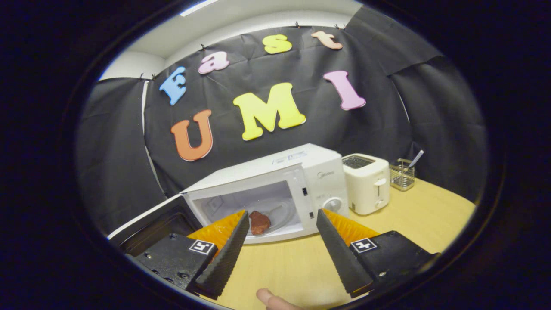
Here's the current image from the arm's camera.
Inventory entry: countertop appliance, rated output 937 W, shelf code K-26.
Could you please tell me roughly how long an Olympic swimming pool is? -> About 50 metres.
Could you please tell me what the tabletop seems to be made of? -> The tabletop seems to be made of light-coloured wood or a wood-look laminate.
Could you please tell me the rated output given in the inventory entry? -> The rated output given in the entry is 937 W.
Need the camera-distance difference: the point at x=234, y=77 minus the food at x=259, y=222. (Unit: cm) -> by 28.3cm
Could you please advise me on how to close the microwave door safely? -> Make sure that fingers and the gripper are clear of the opening, then swing the door gently until it latches.
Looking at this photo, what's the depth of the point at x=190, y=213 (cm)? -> Looks like 31.6cm.
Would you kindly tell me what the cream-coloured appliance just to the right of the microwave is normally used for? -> It looks like a toaster, which is normally used for browning slices of bread.
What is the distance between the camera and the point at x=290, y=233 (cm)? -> 33.7cm from the camera.
